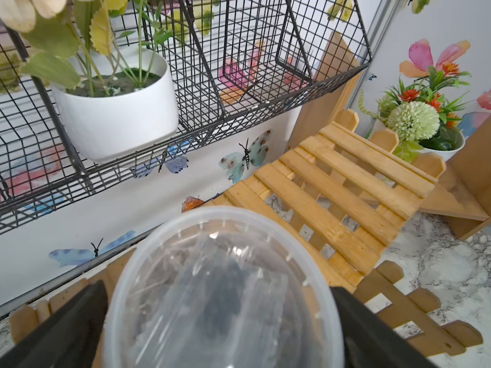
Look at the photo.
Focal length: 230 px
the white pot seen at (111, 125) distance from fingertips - 122 mm
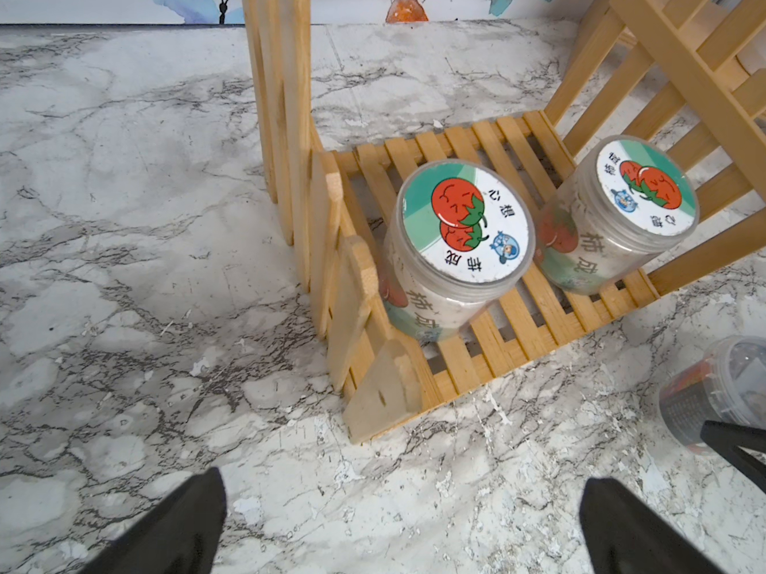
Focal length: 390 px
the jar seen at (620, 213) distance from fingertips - 222 mm
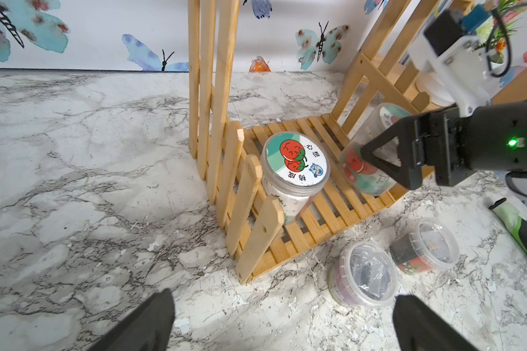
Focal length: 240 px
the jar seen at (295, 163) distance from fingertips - 186 mm
